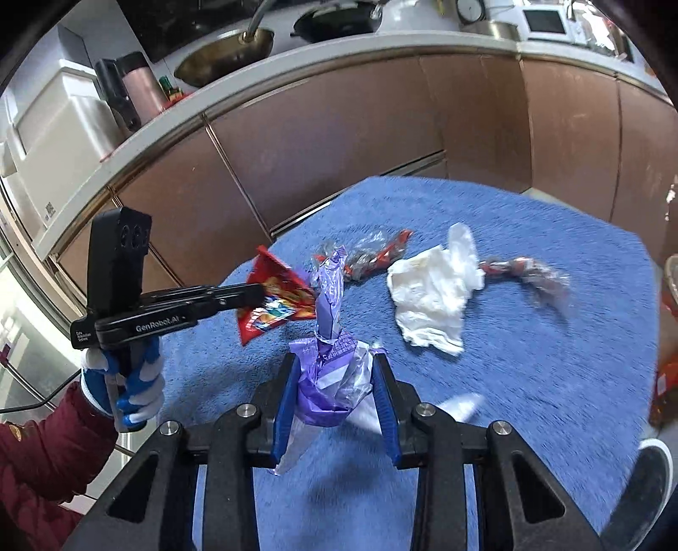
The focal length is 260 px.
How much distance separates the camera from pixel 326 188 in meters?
0.598

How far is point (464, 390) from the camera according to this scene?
189 mm

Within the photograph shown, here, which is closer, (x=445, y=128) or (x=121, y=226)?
(x=121, y=226)

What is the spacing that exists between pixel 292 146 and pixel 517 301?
1.716ft

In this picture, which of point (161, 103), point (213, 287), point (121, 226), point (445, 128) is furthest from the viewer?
point (445, 128)

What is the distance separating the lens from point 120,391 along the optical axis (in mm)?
163

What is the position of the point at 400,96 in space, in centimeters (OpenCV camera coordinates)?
(16.8, -51.0, 51.3)

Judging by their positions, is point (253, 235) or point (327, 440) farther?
point (253, 235)

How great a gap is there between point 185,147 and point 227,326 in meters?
0.388

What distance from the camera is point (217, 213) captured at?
522 millimetres

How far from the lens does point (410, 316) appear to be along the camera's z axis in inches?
9.25

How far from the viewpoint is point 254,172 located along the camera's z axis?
0.509 meters

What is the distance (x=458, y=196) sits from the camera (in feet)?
1.224

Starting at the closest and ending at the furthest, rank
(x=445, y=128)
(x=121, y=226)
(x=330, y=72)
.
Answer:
(x=121, y=226) < (x=330, y=72) < (x=445, y=128)

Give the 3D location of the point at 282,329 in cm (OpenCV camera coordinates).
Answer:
(-6.4, 4.3, 31.2)

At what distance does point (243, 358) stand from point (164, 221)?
0.401 m

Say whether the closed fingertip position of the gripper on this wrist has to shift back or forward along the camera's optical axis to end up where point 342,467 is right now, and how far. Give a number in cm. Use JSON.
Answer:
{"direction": "forward", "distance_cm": 4.9}

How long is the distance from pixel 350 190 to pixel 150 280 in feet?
1.720

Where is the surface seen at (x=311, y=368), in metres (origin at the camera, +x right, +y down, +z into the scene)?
(-0.011, 0.032, 0.111)

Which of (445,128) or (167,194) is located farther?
(445,128)

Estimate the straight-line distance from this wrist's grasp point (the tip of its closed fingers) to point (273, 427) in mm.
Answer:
62

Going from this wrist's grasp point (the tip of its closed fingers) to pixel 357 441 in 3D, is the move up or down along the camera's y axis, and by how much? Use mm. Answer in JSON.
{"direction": "down", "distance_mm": 85}

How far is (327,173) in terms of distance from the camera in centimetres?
57.5

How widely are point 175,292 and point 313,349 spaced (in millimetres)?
181

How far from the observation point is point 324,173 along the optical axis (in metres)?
0.573

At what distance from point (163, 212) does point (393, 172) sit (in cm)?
58.1

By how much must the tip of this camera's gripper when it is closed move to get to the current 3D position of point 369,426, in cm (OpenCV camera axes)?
(2.4, 5.9, 4.2)
